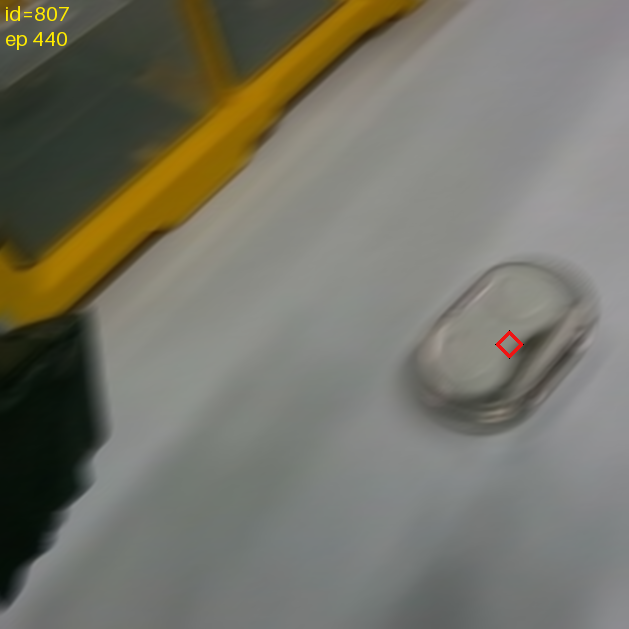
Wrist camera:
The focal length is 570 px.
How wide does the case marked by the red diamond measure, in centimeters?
about 4.1 cm
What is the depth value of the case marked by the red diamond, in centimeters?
about 18.3 cm
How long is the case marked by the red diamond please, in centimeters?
about 6.5 cm
